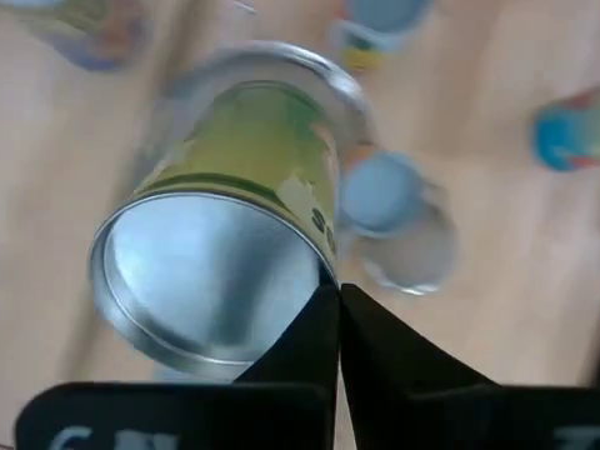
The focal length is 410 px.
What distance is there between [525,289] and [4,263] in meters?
0.435

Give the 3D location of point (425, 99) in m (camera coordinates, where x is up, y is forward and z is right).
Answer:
(0.112, 0.362, 0.112)

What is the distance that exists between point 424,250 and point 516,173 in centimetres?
13.0

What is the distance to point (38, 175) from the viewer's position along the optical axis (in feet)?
0.945

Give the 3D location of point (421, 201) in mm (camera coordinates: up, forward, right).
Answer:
(17, 301, 90)

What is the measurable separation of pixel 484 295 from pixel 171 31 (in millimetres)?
344

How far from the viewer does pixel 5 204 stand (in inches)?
11.27

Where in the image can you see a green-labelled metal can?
[229, 224]

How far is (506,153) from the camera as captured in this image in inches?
14.61

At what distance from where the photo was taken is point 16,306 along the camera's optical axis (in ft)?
0.948

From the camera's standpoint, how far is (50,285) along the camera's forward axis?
291 mm

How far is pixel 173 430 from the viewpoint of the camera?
0.118ft

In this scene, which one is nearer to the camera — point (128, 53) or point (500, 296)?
point (128, 53)

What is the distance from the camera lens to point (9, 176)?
28.6 cm

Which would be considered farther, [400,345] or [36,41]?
[36,41]

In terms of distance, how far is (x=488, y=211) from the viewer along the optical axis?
37.1cm

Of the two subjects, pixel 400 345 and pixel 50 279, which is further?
pixel 50 279

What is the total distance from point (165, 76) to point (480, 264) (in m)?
0.311
